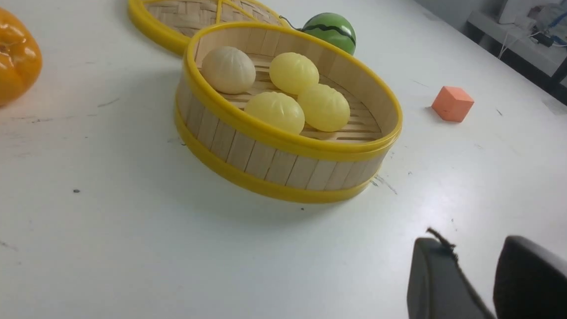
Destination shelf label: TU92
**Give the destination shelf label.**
TU92

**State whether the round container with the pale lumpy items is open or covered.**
Open, with no cover on

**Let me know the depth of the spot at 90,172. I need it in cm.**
about 35.3 cm

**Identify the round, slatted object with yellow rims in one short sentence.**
It is a round steamer-style basket.

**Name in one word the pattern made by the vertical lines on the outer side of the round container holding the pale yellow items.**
Stripes

